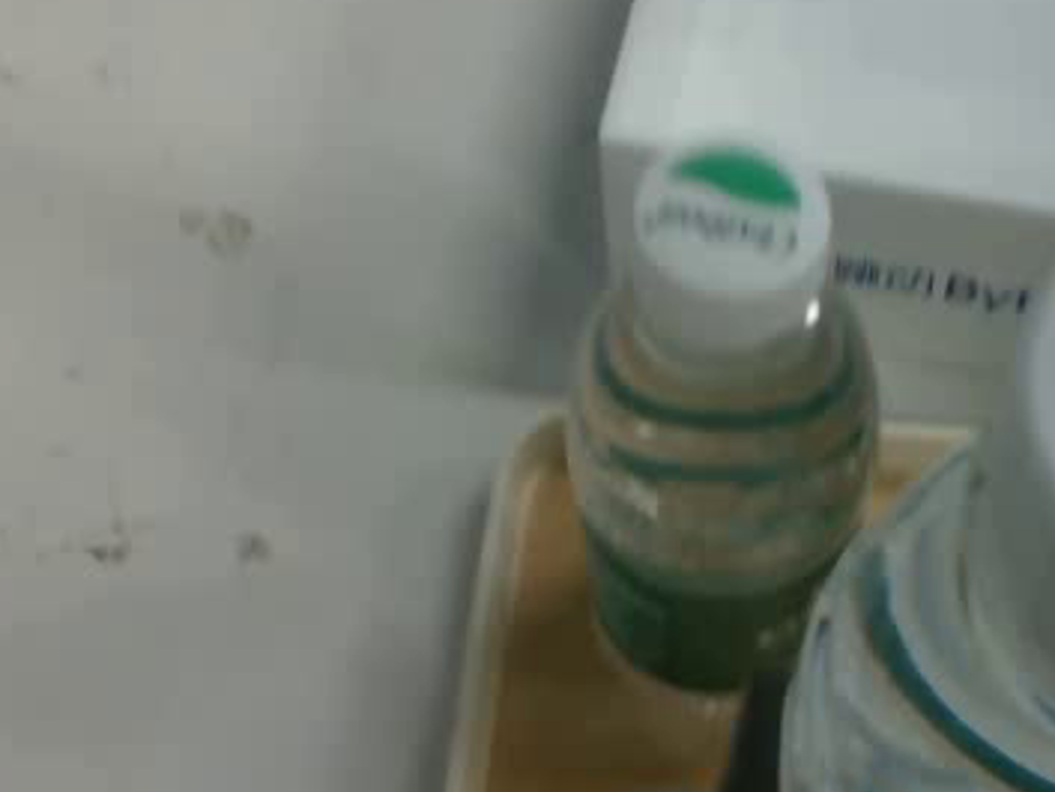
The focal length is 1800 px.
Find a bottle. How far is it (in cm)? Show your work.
Location: (724, 372)
Edge pixels: (569, 425), (874, 425)
Apparent size = 874 - 569 = 305 px
Physical size: about 5.3 cm
Distance = focal length * physical size / apparent size = 1800 * 5.3 / 305 = 31.3 cm
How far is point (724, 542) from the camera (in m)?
0.322
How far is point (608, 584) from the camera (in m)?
0.356
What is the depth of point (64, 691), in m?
0.436
